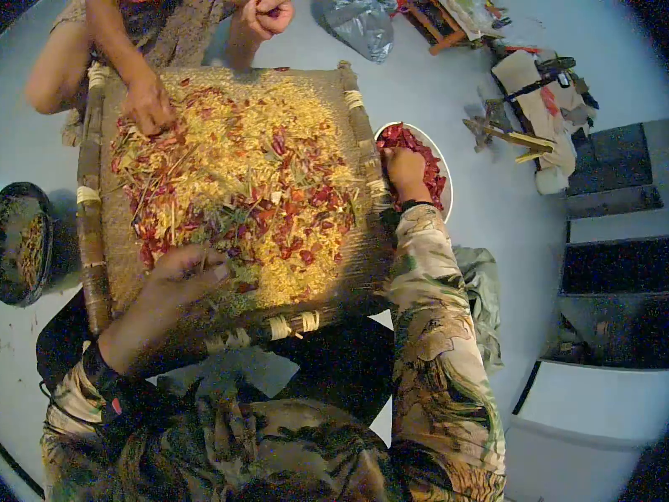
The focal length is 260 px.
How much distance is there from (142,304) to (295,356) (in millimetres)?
273

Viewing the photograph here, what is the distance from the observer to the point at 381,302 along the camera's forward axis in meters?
0.458

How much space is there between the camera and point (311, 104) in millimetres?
525

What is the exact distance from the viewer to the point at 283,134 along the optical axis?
47.2 centimetres

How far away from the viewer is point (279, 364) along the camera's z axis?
373 millimetres

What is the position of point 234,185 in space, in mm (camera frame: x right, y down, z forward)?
(-176, -117, 423)

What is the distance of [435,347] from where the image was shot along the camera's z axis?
24.5 cm

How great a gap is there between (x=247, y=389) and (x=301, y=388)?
3.53 inches

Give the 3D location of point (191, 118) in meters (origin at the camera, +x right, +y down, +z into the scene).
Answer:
(-0.276, -0.260, 0.399)

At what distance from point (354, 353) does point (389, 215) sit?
265mm

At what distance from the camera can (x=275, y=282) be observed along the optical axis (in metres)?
0.466

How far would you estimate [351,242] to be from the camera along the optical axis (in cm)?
51.3

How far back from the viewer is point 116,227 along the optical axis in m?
0.318

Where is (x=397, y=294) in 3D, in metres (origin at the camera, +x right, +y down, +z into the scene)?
(0.089, 0.061, 0.354)

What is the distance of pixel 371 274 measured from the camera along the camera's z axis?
19.01 inches
